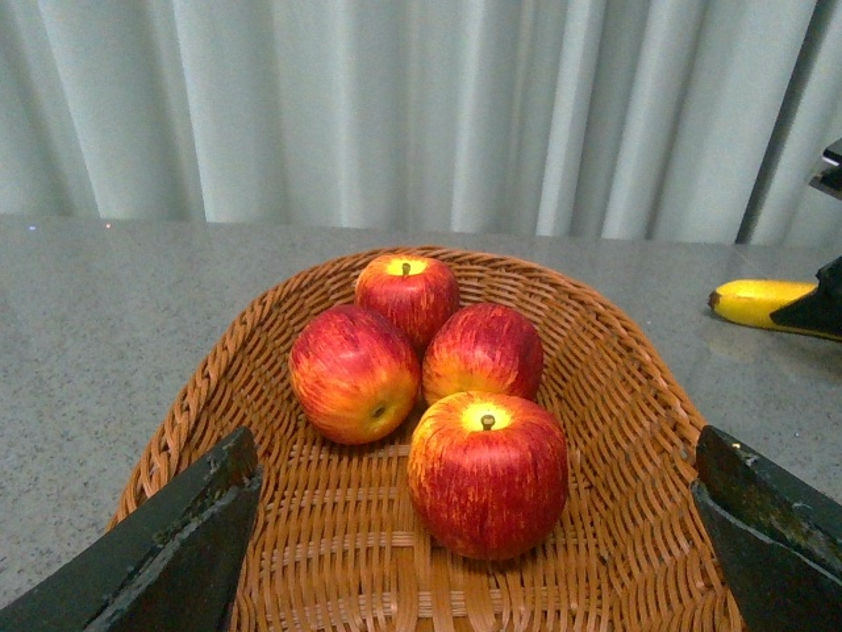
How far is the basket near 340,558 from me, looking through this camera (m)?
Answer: 0.232m.
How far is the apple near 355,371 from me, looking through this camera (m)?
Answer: 0.262m.
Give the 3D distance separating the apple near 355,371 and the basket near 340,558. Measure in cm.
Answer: 8.6cm.
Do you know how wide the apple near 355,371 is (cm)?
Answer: 7.3cm.
